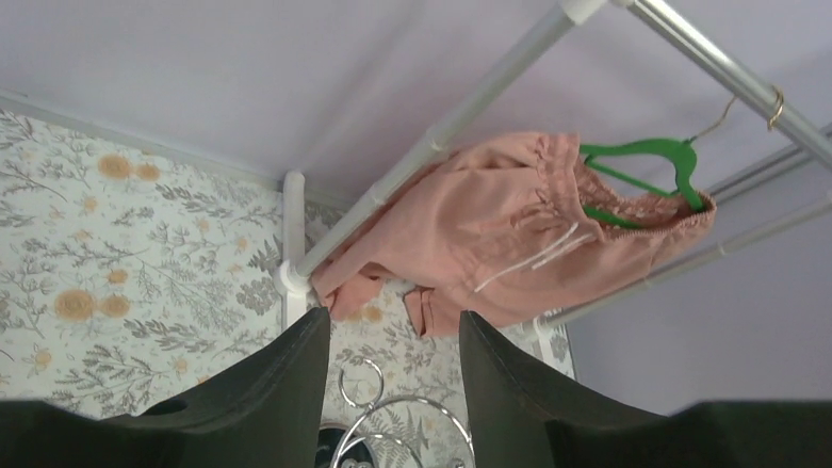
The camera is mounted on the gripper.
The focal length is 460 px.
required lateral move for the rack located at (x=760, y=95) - right
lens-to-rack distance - 38.9 centimetres
